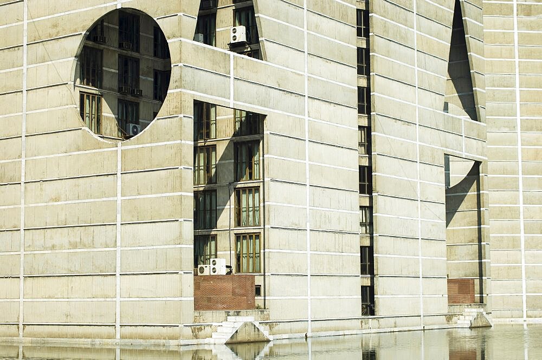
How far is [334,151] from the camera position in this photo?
6359cm

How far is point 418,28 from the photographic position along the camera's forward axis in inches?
2931

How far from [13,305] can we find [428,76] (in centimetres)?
3533

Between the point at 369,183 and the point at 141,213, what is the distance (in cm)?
2183

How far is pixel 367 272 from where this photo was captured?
69375 millimetres

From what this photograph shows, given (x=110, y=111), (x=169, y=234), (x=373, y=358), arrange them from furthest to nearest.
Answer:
(x=110, y=111)
(x=169, y=234)
(x=373, y=358)

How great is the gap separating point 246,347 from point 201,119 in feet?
66.0

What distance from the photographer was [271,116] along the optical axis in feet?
192

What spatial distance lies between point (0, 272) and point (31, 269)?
257 centimetres

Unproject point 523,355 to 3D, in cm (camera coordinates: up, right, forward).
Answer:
(-831, 1196, 4647)

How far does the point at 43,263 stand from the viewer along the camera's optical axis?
57.0 m

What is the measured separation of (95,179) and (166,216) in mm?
5445

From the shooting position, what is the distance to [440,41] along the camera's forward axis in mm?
76812

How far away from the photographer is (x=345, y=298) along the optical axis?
63.7 meters

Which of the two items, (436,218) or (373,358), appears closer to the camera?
(373,358)

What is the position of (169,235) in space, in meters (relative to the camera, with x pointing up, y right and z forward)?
(-2.97, -5.37, 52.22)

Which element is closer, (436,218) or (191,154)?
(191,154)

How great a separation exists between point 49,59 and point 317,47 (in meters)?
16.9

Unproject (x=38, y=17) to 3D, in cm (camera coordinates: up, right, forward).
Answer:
(982, -1401, 5909)

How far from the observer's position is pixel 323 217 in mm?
62250

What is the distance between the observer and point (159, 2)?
5462cm

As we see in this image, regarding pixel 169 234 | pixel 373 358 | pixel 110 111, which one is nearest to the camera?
pixel 373 358

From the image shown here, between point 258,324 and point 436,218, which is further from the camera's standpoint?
point 436,218
